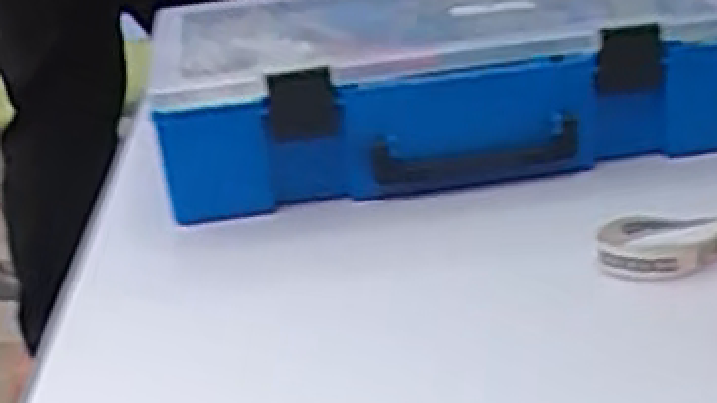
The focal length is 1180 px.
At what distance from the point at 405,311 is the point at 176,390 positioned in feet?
0.658

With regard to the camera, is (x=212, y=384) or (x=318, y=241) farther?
(x=212, y=384)

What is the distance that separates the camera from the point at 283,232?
648 mm

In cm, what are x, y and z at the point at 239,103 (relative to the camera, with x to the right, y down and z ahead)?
(-6.6, -5.4, 66.4)

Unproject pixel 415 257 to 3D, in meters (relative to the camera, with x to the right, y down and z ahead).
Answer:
(0.031, 0.031, 0.646)

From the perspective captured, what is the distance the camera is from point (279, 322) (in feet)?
2.294

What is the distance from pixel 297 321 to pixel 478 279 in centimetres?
12.2

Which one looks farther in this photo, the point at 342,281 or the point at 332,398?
the point at 332,398

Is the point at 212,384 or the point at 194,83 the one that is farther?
the point at 212,384

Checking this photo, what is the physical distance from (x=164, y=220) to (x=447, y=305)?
0.174 meters

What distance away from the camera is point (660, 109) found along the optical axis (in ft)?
2.269

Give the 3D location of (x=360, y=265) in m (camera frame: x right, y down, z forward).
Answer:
(0.001, 0.035, 0.641)

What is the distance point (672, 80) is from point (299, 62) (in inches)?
8.42

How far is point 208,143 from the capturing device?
0.701 m

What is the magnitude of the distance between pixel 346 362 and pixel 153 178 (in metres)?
0.159

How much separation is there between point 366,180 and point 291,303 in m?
0.084

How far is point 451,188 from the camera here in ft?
2.253

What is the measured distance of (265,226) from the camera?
671mm

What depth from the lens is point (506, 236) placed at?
0.649 m

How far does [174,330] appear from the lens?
0.735 meters

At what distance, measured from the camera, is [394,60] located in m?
0.663
